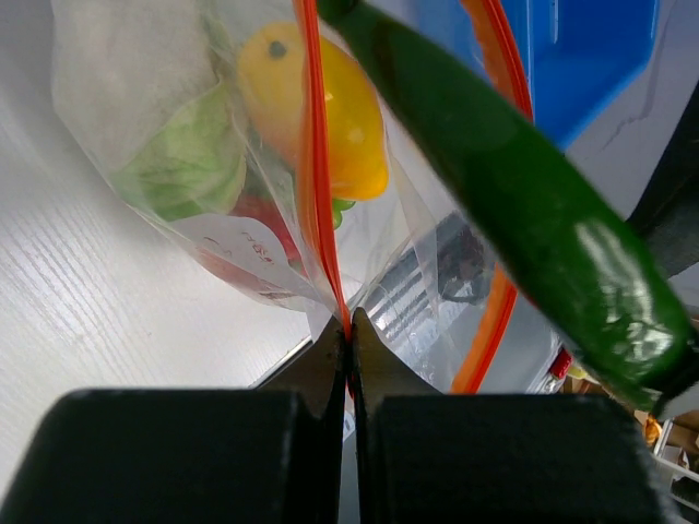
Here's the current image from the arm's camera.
[INFO] closer: the spot at pixel [377, 383] or the spot at pixel [14, 318]: the spot at pixel [377, 383]
[INFO] dist the spot at pixel [336, 150] to the spot at pixel [14, 318]: 20.9 cm
[INFO] closest to lens, the spot at pixel [259, 373] or the spot at pixel [336, 150]: the spot at pixel [336, 150]
[INFO] distance from camera to the spot at pixel [119, 234]: 27.1 cm
[INFO] distance camera to the spot at pixel [368, 342]: 10.9 cm
[INFO] depth of the spot at pixel [605, 76]: 54.3 cm
[INFO] the spot at pixel [605, 76] ↔ the spot at pixel [119, 234] distance: 59.0 cm
[INFO] the spot at pixel [368, 342] distance from the spot at pixel [377, 383]: 2.8 cm
